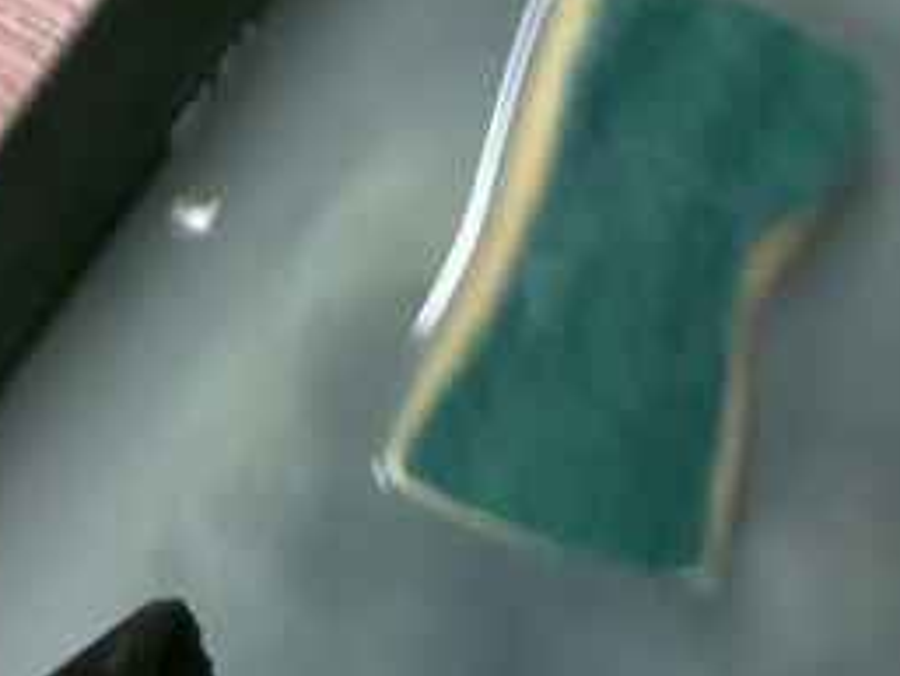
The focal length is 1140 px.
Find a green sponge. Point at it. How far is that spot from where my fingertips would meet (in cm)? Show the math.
Where the fingertips would meet: at (555, 662), depth ~ 9.5 cm
Green sponge: at (691, 117), depth ~ 17.3 cm
Ahead = object depth - fingertip depth = 17.3 - 9.5 = 7.8 cm
Right of the fingertips ~ 2.0 cm
Down from the fingertips ~ -5.5 cm
Distance = sqrt(ahead**2 + right**2 + down**2) = sqrt(7.8**2 + 2.0**2 + (-5.5)**2) = 9.8 cm
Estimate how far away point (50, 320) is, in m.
0.192
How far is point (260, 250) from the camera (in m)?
0.195
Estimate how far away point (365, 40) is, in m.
0.199
